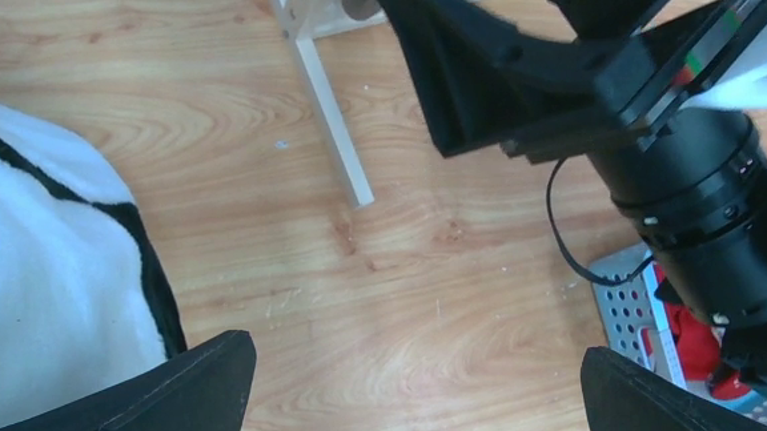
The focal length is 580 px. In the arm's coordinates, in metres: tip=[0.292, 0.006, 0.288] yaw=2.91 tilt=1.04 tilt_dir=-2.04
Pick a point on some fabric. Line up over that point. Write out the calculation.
Fabric: pixel (12, 311)
Where the gripper would land: (271, 344)
Offset right in the picture ≈ -0.086 m
Offset up in the picture ≈ 0.004 m
Picture right, in the arm's axes = (cos(yaw), sin(yaw)) = (cos(2.91), sin(2.91)) = (-0.973, 0.230)
Picture up, in the arm's axes = (-sin(yaw), cos(yaw)) = (-0.230, -0.973)
Move = offset right · picture right + offset up · picture up = -0.086 · (-0.973, 0.230) + 0.004 · (-0.230, -0.973) = (0.083, -0.024) m
New position = tip + move = (0.292, 0.006) + (0.083, -0.024) = (0.375, -0.018) m
Length of the move = √(0.083² + (-0.024)²) = 0.086 m
Lined up already (within 0.02 m)? 0.086 ≥ 0.02, so no
